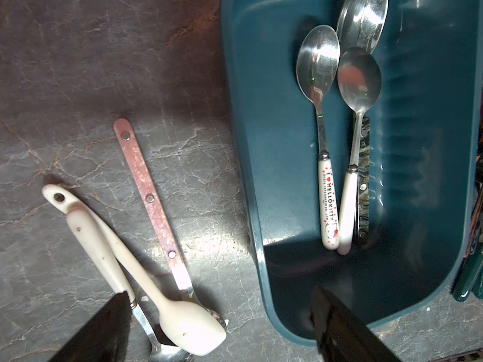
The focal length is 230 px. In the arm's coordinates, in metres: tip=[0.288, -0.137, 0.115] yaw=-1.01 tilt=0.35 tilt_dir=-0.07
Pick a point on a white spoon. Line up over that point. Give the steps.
White spoon: at (187, 320)
Spot straight below the gripper: (195, 211)
Error right in the image ≈ -0.011 m
Error up in the image ≈ -0.076 m
Image right, in the arm's axes = (cos(yaw), sin(yaw)) = (cos(-1.01), sin(-1.01)) = (0.532, -0.847)
Image up, in the arm's axes = (-sin(yaw), cos(yaw)) = (0.847, 0.532)
Move = error right · image right + error up · image up = -0.011 · (0.532, -0.847) + (-0.076) · (0.847, 0.532) = (-0.070, -0.031) m
Goal = tip + move = (0.288, -0.137) + (-0.070, -0.031) = (0.218, -0.168) m
Length of the move = √((-0.070)² + (-0.031)²) = 0.077 m
Lined up before the move (within 0.02 m)? 0.077 ≥ 0.02, so no
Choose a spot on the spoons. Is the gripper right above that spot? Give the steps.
Spoons: at (318, 59)
Spot straight below the gripper: (195, 211)
Error right in the image ≈ 0.093 m
Error up in the image ≈ 0.112 m
Image right, in the arm's axes = (cos(yaw), sin(yaw)) = (cos(-1.01), sin(-1.01)) = (0.532, -0.847)
Image up, in the arm's axes = (-sin(yaw), cos(yaw)) = (0.847, 0.532)
Move = error right · image right + error up · image up = 0.093 · (0.532, -0.847) + 0.112 · (0.847, 0.532) = (0.144, -0.019) m
Goal = tip + move = (0.288, -0.137) + (0.144, -0.019) = (0.432, -0.156) m
Length of the move = √(0.144² + (-0.019)²) = 0.145 m
Lined up (within 0.02 m)? 0.145 ≥ 0.02, so no
